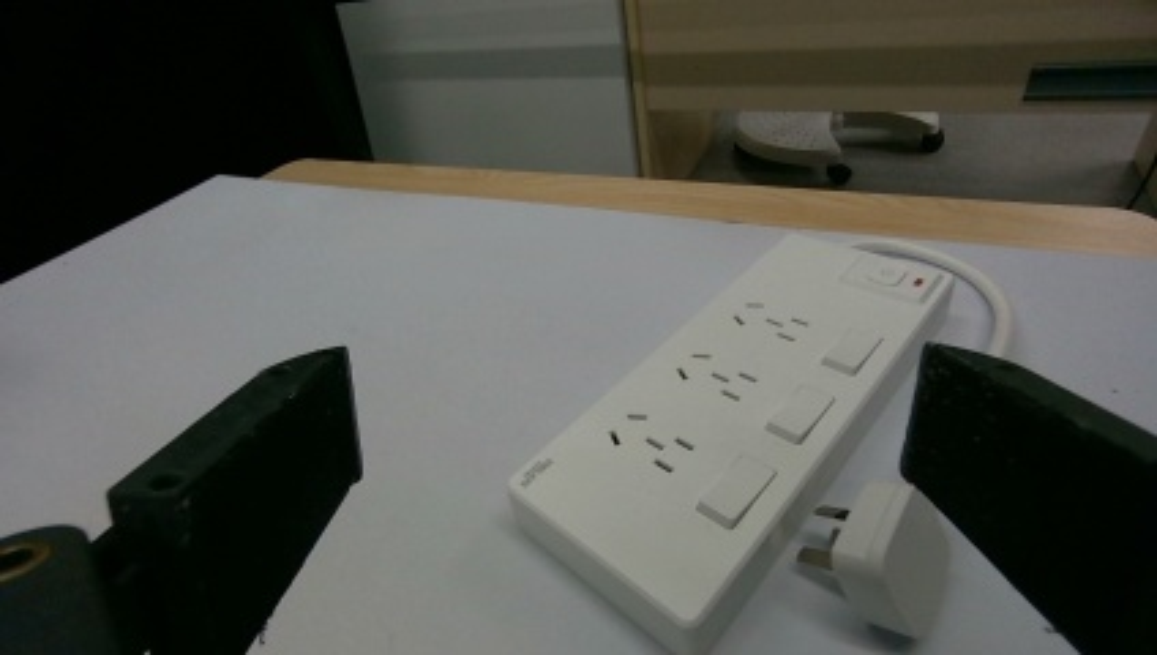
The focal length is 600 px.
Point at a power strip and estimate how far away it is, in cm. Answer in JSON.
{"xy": [664, 498], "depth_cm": 20.4}
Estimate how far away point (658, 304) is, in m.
0.33
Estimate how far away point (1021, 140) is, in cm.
168.6
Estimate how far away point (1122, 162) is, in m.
1.51
